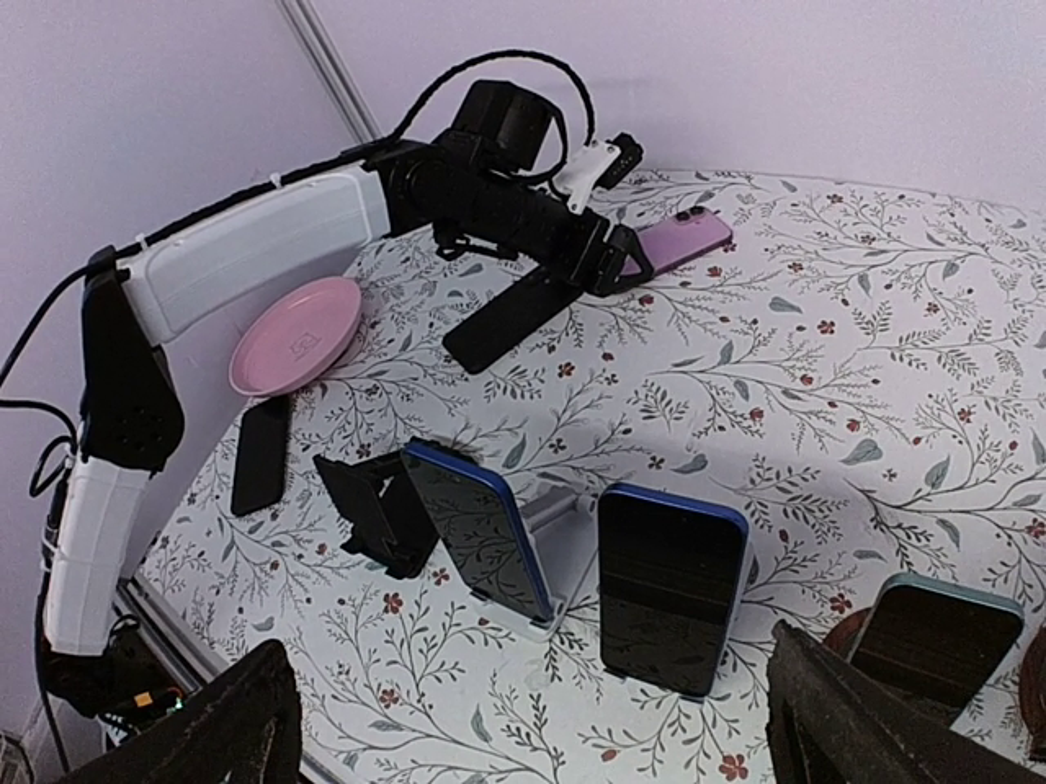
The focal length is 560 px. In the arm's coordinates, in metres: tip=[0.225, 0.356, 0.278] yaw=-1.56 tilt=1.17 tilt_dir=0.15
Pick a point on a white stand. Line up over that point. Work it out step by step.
White stand: at (558, 505)
Where the gripper would land: (676, 738)
Offset right in the image ≈ -0.057 m
Offset up in the image ≈ 0.161 m
Image right, in the arm's axes = (cos(yaw), sin(yaw)) = (cos(-1.56), sin(-1.56)) = (0.011, -1.000)
Image up, in the arm's axes = (-sin(yaw), cos(yaw)) = (1.000, 0.011)
Move = offset right × image right + offset up × image up = -0.057 × (0.011, -1.000) + 0.161 × (1.000, 0.011) = (0.160, 0.059) m
Goal = tip + move = (0.225, 0.356) + (0.160, 0.059) = (0.385, 0.415) m
Length of the move = √(0.160² + 0.059²) = 0.171 m
Lined up before the move (within 0.02 m)? 0.171 ≥ 0.02, so no
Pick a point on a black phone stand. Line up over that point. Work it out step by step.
Black phone stand: at (371, 490)
Where the gripper would land: (676, 738)
Offset right in the image ≈ -0.170 m
Offset up in the image ≈ 0.163 m
Image right, in the arm's axes = (cos(yaw), sin(yaw)) = (cos(-1.56), sin(-1.56)) = (0.011, -1.000)
Image up, in the arm's axes = (-sin(yaw), cos(yaw)) = (1.000, 0.011)
Move = offset right × image right + offset up × image up = -0.170 × (0.011, -1.000) + 0.163 × (1.000, 0.011) = (0.161, 0.172) m
Goal = tip + move = (0.225, 0.356) + (0.161, 0.172) = (0.386, 0.528) m
Length of the move = √(0.161² + 0.172²) = 0.236 m
Lined up before the move (within 0.02 m)? 0.236 ≥ 0.02, so no
